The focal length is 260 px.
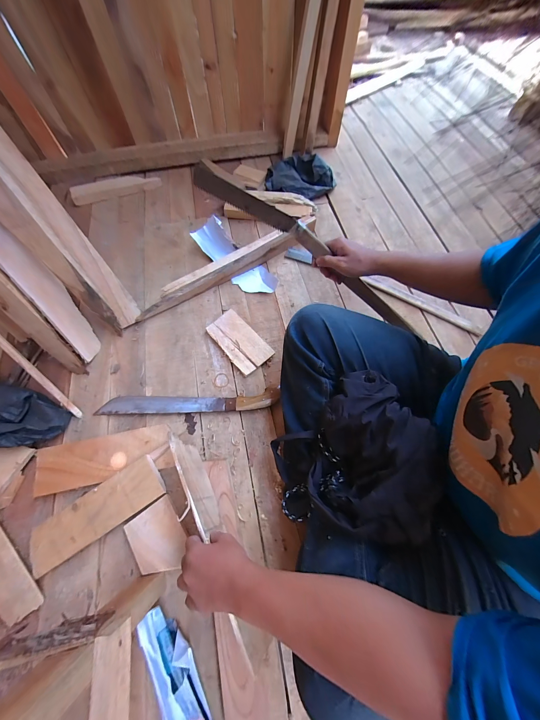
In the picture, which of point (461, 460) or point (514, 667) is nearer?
point (514, 667)

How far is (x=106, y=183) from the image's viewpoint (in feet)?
3.115

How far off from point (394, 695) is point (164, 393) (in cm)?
58.0

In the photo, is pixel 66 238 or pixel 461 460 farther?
pixel 66 238

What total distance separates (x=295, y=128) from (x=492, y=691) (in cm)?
141.3

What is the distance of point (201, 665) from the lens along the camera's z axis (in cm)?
42.6

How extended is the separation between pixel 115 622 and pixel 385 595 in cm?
32.9

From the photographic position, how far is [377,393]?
1.303 ft

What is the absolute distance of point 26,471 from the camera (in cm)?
54.7

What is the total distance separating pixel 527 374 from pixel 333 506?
27.6 centimetres

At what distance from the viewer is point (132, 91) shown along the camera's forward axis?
0.910 metres

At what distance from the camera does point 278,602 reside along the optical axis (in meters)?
0.283

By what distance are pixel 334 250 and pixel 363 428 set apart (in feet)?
1.057

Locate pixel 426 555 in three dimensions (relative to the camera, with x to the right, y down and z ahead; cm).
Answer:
(20.0, 25.0, 32.9)

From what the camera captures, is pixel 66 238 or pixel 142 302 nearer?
pixel 66 238

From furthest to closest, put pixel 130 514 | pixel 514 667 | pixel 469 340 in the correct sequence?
pixel 469 340, pixel 130 514, pixel 514 667

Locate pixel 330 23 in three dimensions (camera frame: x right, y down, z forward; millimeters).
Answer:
(171, -949, 727)

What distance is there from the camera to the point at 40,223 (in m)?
0.502

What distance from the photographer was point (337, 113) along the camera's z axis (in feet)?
3.265

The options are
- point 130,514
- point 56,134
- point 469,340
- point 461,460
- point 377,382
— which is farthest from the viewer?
point 56,134

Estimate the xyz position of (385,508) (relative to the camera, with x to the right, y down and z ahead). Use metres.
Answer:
(0.144, 0.185, 0.320)

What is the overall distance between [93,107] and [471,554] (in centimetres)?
156.7

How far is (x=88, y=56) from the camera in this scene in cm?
81.6
